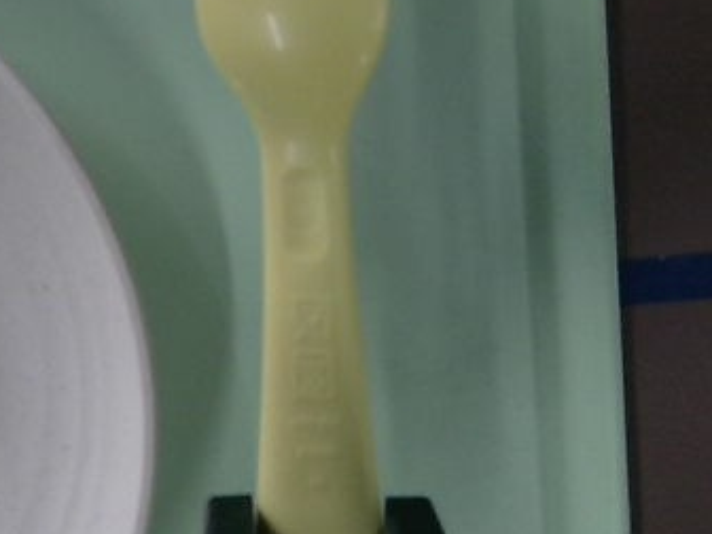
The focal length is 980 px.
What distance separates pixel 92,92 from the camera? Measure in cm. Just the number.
20.3
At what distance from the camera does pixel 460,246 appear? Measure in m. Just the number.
0.214
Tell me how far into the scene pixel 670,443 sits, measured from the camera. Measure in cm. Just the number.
22.1
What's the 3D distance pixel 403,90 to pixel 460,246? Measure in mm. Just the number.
36
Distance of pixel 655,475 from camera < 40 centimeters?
yes
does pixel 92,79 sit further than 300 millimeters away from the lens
no
